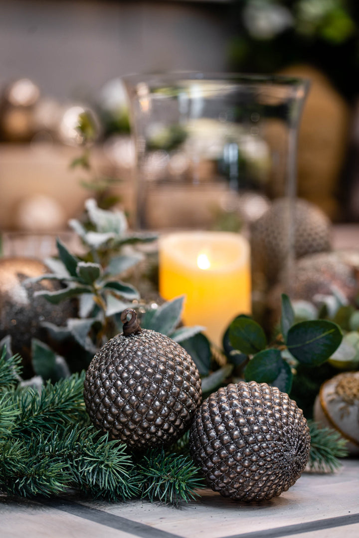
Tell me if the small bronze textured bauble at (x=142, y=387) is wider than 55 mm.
yep
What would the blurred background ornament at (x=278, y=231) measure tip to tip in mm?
87
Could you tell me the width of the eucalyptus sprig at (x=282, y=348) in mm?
85
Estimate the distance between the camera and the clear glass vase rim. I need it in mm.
918
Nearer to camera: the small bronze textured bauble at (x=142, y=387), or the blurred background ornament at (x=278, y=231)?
small bronze textured bauble
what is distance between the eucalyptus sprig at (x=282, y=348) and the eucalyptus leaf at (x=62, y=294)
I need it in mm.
177
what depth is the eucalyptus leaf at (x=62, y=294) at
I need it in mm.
767
